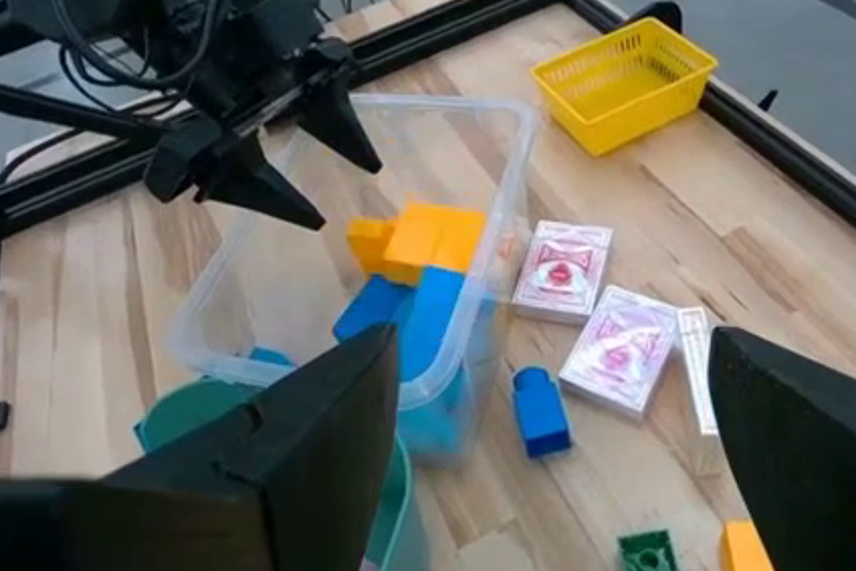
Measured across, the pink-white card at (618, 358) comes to 64 millimetres.
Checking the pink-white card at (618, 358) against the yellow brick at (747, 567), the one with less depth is the yellow brick.
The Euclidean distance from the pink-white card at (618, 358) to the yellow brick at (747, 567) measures 159 millimetres.
